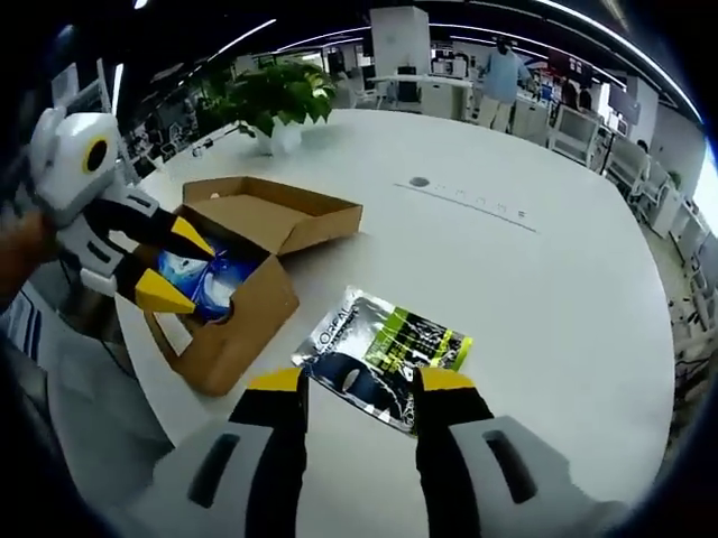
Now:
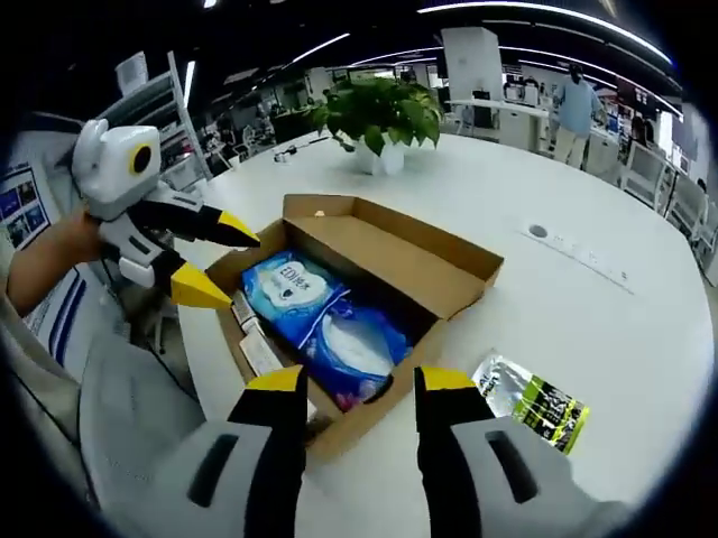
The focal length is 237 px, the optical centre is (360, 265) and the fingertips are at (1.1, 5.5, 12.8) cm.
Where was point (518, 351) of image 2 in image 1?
[380, 285]
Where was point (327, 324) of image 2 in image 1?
[209, 279]
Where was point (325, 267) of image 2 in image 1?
[213, 237]
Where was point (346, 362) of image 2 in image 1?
[217, 303]
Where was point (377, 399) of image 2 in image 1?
[227, 322]
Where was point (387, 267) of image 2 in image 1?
[250, 226]
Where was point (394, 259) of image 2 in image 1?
[262, 220]
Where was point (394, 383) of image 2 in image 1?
[235, 308]
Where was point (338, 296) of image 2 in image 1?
[217, 256]
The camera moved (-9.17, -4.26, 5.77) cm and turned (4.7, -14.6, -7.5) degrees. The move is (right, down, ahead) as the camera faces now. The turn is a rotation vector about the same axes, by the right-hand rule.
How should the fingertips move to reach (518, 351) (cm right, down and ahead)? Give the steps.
Same point in image 1: (380, 285)
Lens distortion: too large to triangulate
Depth by eye ≈ 21.7 cm
Right of the camera ≈ 18.4 cm
Down from the camera ≈ 10.1 cm
Offset = (right, down, depth) - fingertips = (18.4, 10.1, 21.7) - (1.1, 5.5, 12.8) = (17.3, 4.6, 8.9) cm
Between the fingers? no
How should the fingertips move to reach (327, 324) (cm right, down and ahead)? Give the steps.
Same point in image 1: (209, 279)
Lens distortion: too large to triangulate
Depth by eye ≈ 24.4 cm
Right of the camera ≈ -3.5 cm
Down from the camera ≈ 6.3 cm
Offset = (right, down, depth) - fingertips = (-3.5, 6.3, 24.4) - (1.1, 5.5, 12.8) = (-4.6, 0.8, 11.6) cm
Between the fingers? no
